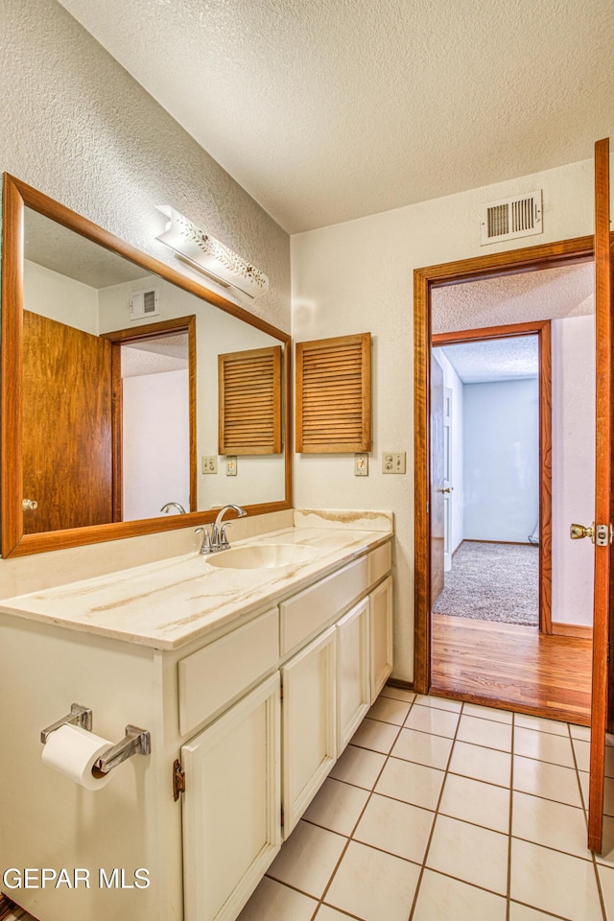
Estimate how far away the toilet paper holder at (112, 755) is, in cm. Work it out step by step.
Opposite edges: (56, 721), (147, 755)
Actual size: about 18.5 cm
Apparent size = sqrt((147 - 56)^2 + (755 - 721)^2) = 97 px
Focal length: about 460 px
Distance from the camera = focal length * actual size / apparent size = 460 * 18.5 / 97 = 87.7 cm
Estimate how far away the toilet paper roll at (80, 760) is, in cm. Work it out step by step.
Opposite edges: (43, 746), (110, 778)
Actual size: about 13.7 cm
Apparent size = sqrt((110 - 43)^2 + (778 - 746)^2) = 74 px
Distance from the camera = focal length * actual size / apparent size = 460 * 13.7 / 74 = 85.2 cm
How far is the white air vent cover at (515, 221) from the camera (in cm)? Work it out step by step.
Opposite edges: (481, 224), (542, 211)
Actual size: about 28.2 cm
Apparent size = sqrt((542 - 481)^2 + (224 - 211)^2) = 62 px
Distance from the camera = focal length * actual size / apparent size = 460 * 28.2 / 62 = 209.2 cm
